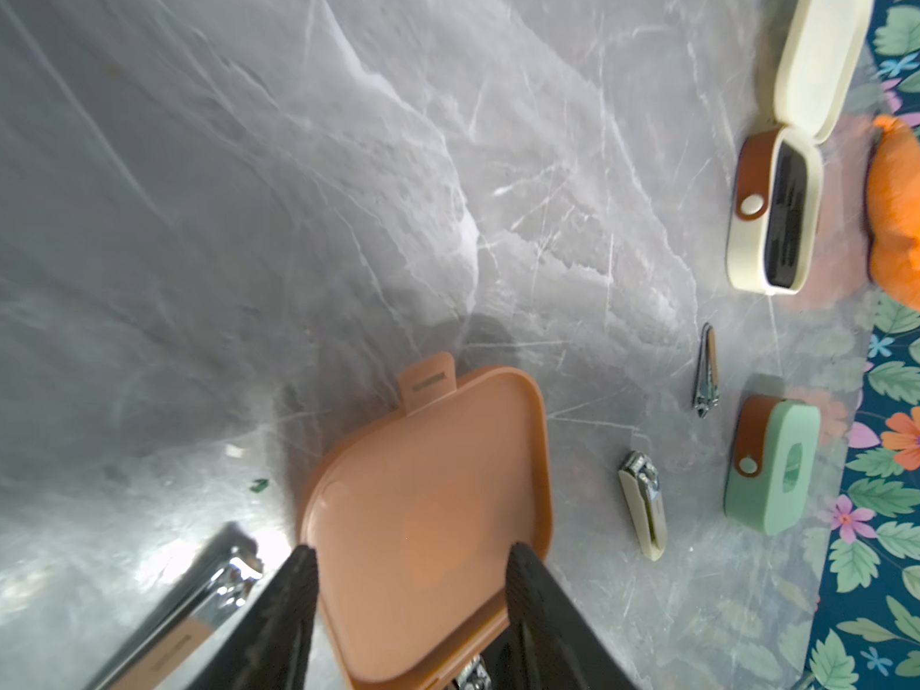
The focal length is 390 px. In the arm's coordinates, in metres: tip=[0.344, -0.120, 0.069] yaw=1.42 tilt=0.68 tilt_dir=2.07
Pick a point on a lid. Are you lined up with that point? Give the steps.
Lid: pixel (432, 489)
Spot straight below the gripper: (344, 488)
Gap right in the image ≈ 0.036 m
Gap up in the image ≈ -0.009 m
Image right, in the arm's axes = (cos(yaw), sin(yaw)) = (cos(1.42), sin(1.42)) = (0.150, 0.989)
Image up, in the arm's axes = (-sin(yaw), cos(yaw)) = (-0.989, 0.150)
Move = gap right × image right + gap up × image up = 0.036 × (0.150, 0.989) + (-0.009) × (-0.989, 0.150) = (0.014, 0.034) m
New position = tip + move = (0.344, -0.120) + (0.014, 0.034) = (0.358, -0.086) m
Length of the move = √(0.014² + 0.034²) = 0.037 m
Lined up (within 0.02 m)? 0.037 ≥ 0.02, so no
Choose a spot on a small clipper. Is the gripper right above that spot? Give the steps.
Small clipper: pixel (708, 348)
Spot straight below the gripper: (344, 488)
Gap right in the image ≈ 0.274 m
Gap up in the image ≈ 0.032 m
Image right, in the arm's axes = (cos(yaw), sin(yaw)) = (cos(1.42), sin(1.42)) = (0.150, 0.989)
Image up, in the arm's axes = (-sin(yaw), cos(yaw)) = (-0.989, 0.150)
Move = gap right × image right + gap up × image up = 0.274 × (0.150, 0.989) + 0.032 × (-0.989, 0.150) = (0.009, 0.276) m
New position = tip + move = (0.344, -0.120) + (0.009, 0.276) = (0.353, 0.156) m
Length of the move = √(0.009² + 0.276²) = 0.276 m
Lined up (within 0.02 m)? 0.276 ≥ 0.02, so no
